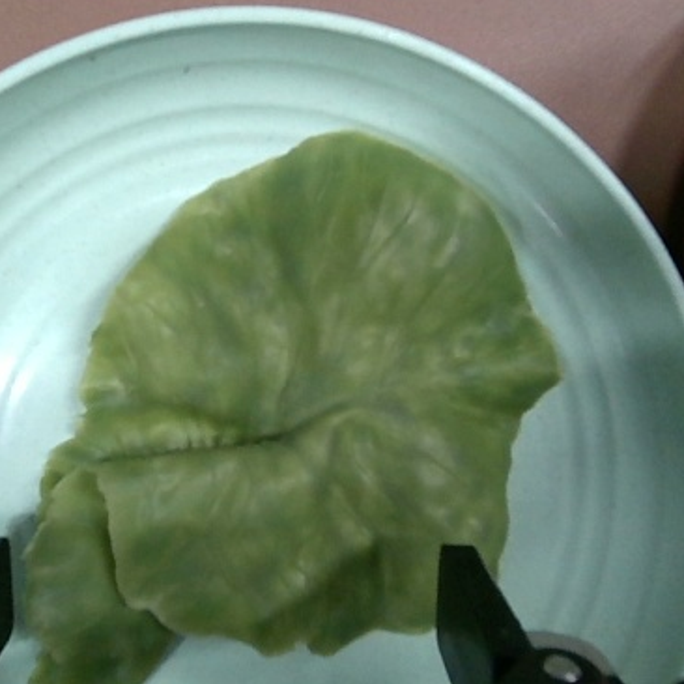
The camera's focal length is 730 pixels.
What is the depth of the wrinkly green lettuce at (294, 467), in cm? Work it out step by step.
Real size ≈ 9.9 cm
Opposite edges: (83, 398), (506, 536)
Size in pixels = √((506 − 83)² + (536 − 398)²) = 445 px
Depth = focal length × real size ÷ size in pixels = 730 × 9.9 ÷ 445 = 16.2 cm
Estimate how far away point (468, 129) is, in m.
0.163
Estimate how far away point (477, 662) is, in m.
0.120
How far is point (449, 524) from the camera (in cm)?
15.9
